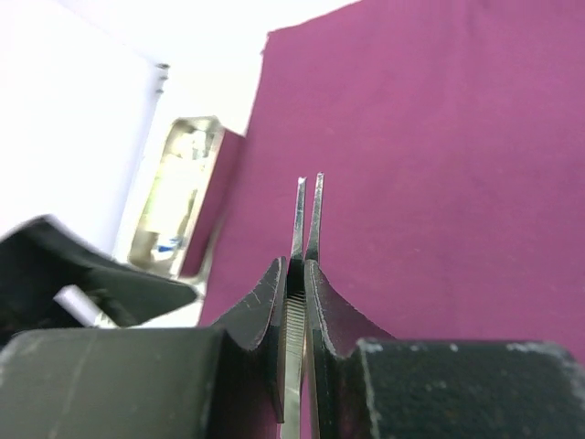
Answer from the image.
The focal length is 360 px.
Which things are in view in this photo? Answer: Purple cloth, metal tray, dark gripper, metal tips
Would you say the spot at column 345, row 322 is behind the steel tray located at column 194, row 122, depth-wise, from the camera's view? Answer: no
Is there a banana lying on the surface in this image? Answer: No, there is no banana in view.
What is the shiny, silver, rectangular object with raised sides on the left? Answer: It appears to be a metal tray.
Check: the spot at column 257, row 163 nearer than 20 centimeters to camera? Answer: no
